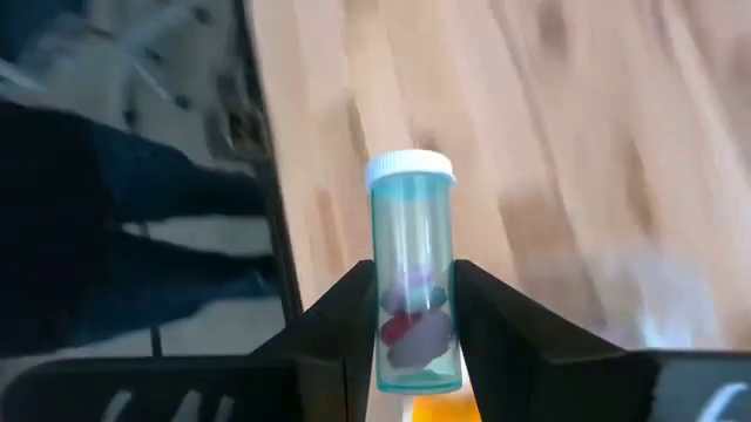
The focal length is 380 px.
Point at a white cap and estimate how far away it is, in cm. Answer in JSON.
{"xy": [405, 160], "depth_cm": 9.9}
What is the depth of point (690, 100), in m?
0.22
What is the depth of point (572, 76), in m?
0.24
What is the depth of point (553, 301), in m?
0.24
